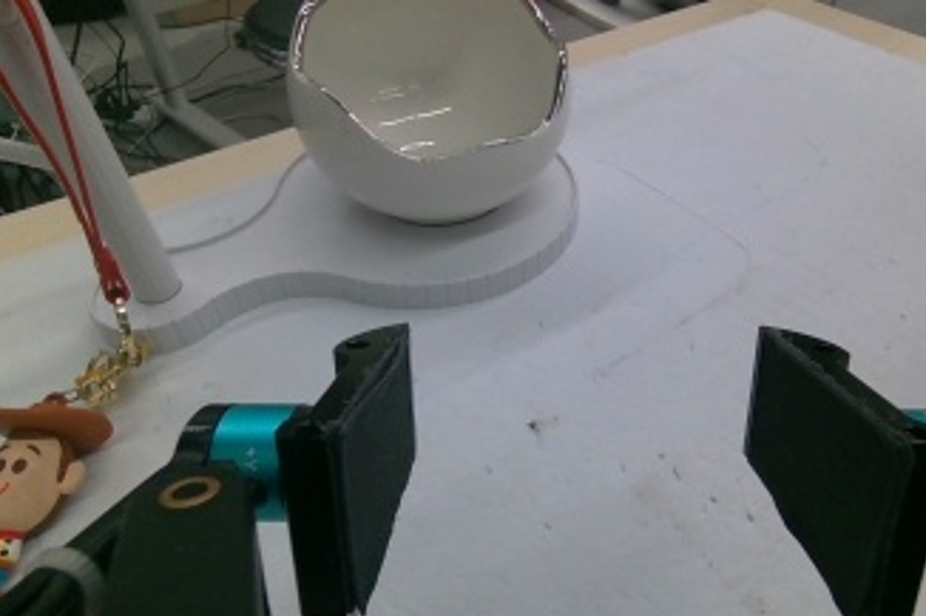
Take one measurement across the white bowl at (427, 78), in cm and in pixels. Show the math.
Real span ≈ 12.3 cm
Edge pixels: (293, 112), (566, 112)
Span in pixels = 566 - 293 = 273 px
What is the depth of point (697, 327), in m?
0.293
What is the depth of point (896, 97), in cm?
46.5
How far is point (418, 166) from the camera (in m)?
0.262
